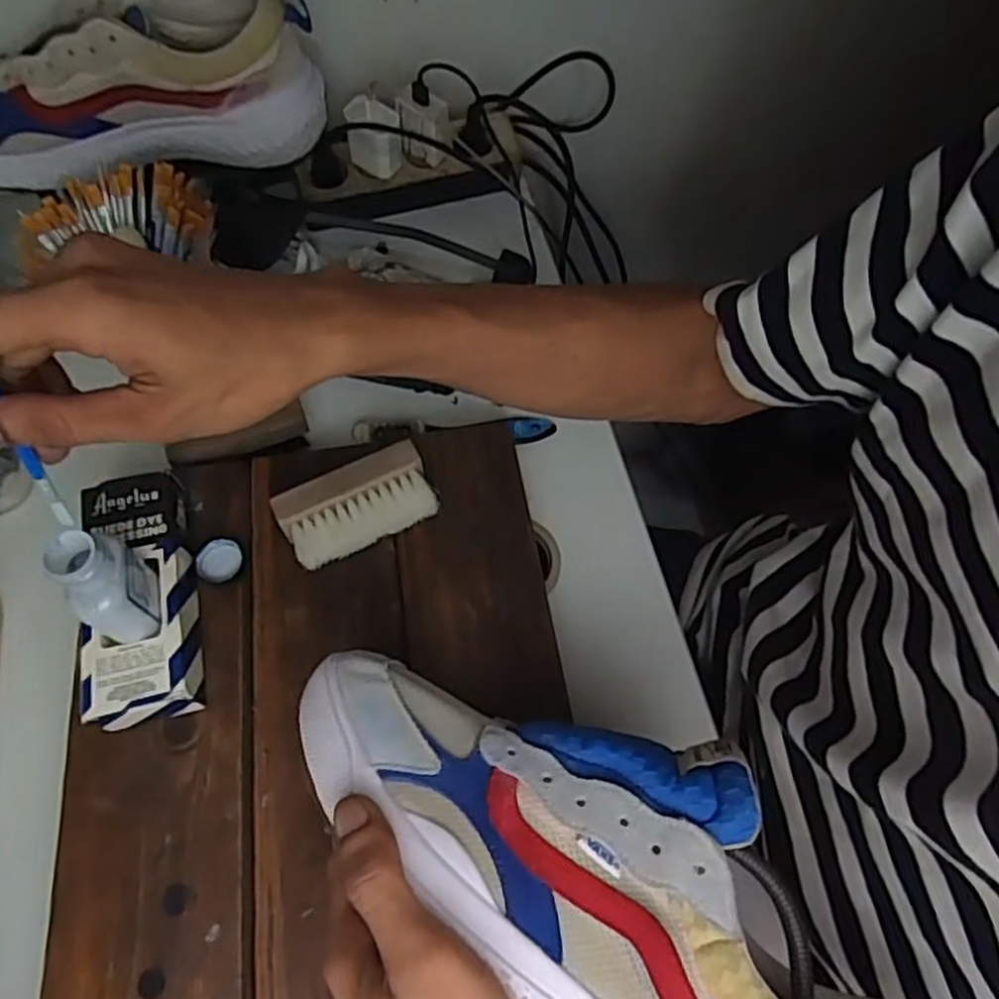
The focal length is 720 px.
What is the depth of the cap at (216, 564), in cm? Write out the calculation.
Opposite edges: (195, 560), (244, 560)
Real size parallel to the image plane ≈ 3.0 cm
Size in the image = 244 - 195 = 49 px
Depth = focal length · real size / size in the image = 720 · 3.0 / 49 = 44.1 cm
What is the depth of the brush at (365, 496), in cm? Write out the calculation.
Opposite edges: (285, 538), (424, 476)
Real size parallel to the image plane ≈ 9.5 cm
Size in the image = √((424 - 285)² + (538 - 476)²) = 152 px
Depth = focal length · real size / size in the image = 720 · 9.5 / 152 = 45.0 cm
